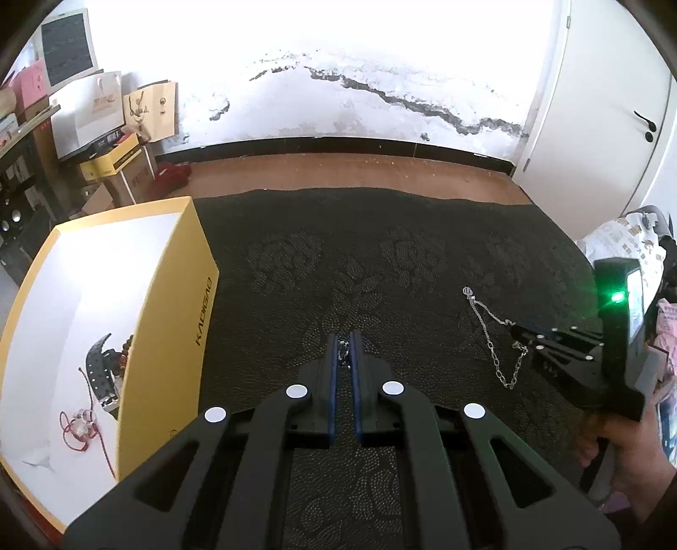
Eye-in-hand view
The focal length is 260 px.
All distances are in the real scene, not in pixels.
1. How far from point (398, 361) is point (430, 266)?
About 13.4 cm
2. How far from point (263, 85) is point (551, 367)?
About 154.1 cm
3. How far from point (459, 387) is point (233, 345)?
About 22.2 cm
